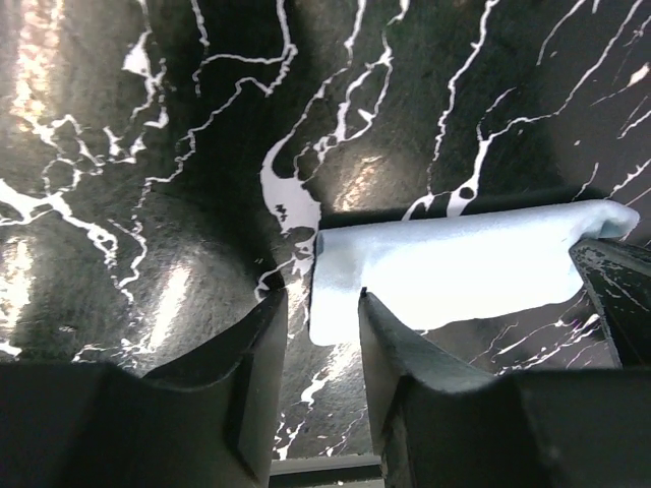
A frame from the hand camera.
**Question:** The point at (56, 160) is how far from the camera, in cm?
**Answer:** 9.6 cm.

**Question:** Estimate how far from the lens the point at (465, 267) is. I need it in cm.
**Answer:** 16.4 cm.

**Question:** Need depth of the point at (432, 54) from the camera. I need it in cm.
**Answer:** 10.6 cm.

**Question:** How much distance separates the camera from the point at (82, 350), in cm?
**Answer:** 13.9 cm.

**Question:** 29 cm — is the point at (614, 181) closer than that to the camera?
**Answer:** Yes.

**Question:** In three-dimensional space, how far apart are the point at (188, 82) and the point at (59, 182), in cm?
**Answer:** 4.2 cm.

